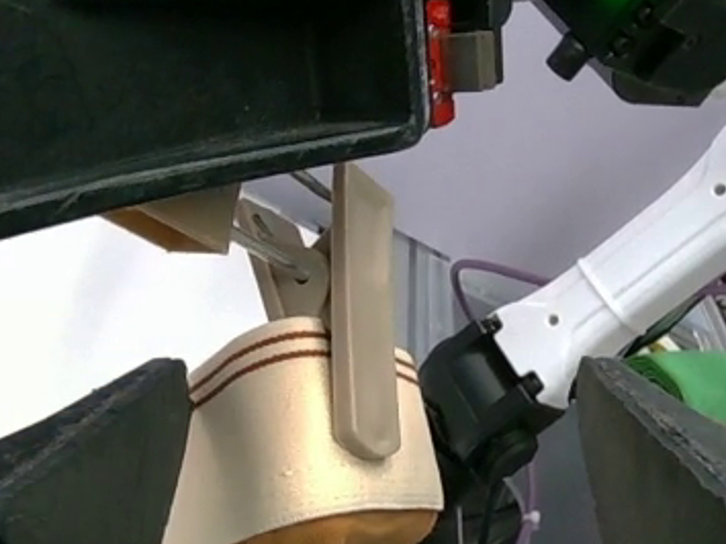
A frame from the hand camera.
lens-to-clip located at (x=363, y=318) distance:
15 cm.
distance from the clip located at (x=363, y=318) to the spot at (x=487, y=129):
61 cm.
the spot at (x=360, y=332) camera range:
14 cm.
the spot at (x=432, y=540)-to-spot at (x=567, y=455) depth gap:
16 cm.
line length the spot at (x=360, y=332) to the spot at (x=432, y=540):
42 cm.
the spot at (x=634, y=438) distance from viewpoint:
11 cm.
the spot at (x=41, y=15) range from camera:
8 cm.
